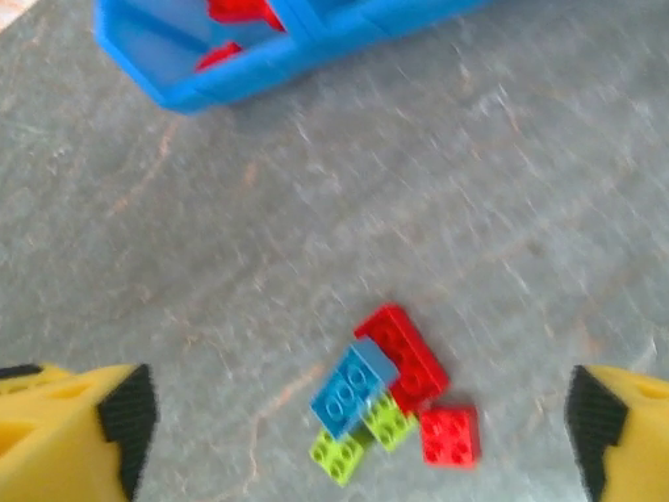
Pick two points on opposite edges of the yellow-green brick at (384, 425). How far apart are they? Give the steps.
True size ≈ 2.4 cm
Endpoints: (375, 435), (400, 410)
Size in the image = √((400 - 375)² + (435 - 410)²) = 35 px
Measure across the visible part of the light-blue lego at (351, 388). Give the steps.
True size ≈ 3.0 cm
Endpoints: (333, 372), (368, 402)
Size in the image = √((368 - 333)² + (402 - 372)²) = 46 px
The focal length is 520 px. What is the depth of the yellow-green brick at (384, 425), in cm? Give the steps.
Depth = focal length × true size / size in the image = 520 × 2.4 / 35 = 35.7 cm
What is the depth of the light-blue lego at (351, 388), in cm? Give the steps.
Depth = focal length × true size / size in the image = 520 × 3.0 / 46 = 33.9 cm
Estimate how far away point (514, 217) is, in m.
0.327
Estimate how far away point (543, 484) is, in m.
0.299
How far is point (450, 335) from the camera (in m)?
0.337
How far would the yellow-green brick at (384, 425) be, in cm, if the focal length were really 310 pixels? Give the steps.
Depth = focal length × true size / size in the image = 310 × 2.4 / 35 = 21.3 cm
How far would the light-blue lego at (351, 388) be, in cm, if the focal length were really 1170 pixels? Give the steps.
Depth = focal length × true size / size in the image = 1170 × 3.0 / 46 = 76.3 cm
